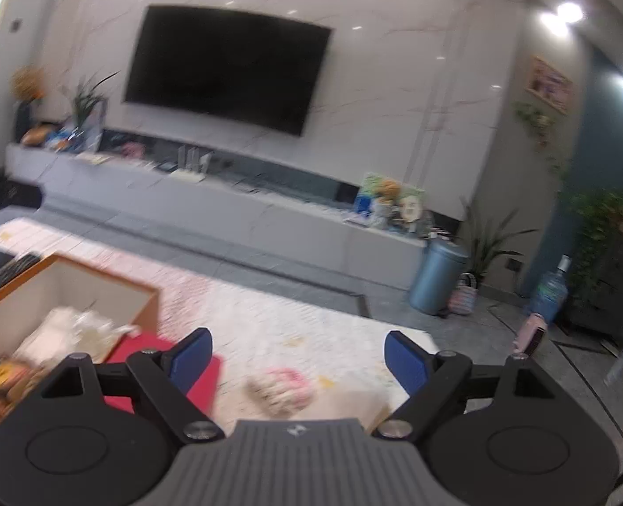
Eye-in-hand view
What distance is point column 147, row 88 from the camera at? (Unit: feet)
about 5.3 ft
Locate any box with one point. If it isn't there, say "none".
column 153, row 299
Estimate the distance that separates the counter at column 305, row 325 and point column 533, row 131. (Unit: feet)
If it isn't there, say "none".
about 7.0 ft
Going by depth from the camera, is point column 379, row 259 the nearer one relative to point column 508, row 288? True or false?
true
